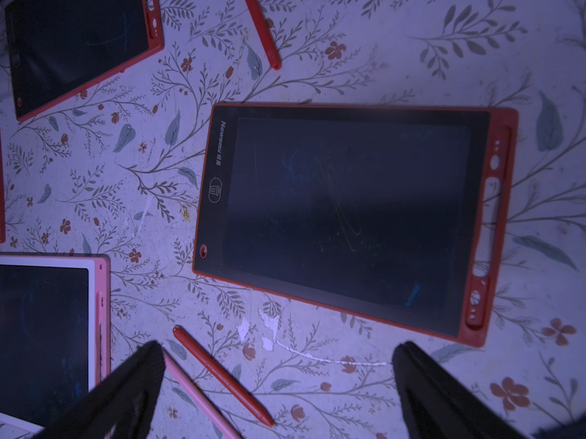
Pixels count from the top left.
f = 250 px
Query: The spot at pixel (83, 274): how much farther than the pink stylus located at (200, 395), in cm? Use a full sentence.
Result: The range offset of the spot at pixel (83, 274) beyond the pink stylus located at (200, 395) is 3.3cm.
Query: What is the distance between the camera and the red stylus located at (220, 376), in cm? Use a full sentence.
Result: The depth of the red stylus located at (220, 376) is 21.1cm.
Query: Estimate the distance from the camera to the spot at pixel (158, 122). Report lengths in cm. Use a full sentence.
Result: From the lens, the spot at pixel (158, 122) is about 23.4cm away.
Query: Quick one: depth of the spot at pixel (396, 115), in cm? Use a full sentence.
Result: Measured from the camera, the spot at pixel (396, 115) is 17.8cm away.
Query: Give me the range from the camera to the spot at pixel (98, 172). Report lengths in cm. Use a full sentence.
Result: The z-distance from the camera to the spot at pixel (98, 172) is 25.3cm.
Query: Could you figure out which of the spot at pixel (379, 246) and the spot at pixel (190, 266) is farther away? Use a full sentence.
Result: Measured from the camera, the farther of the spot at pixel (379, 246) and the spot at pixel (190, 266) is the spot at pixel (190, 266).
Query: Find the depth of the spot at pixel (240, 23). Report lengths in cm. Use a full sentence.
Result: The camera is separated from the spot at pixel (240, 23) by 21.3cm.
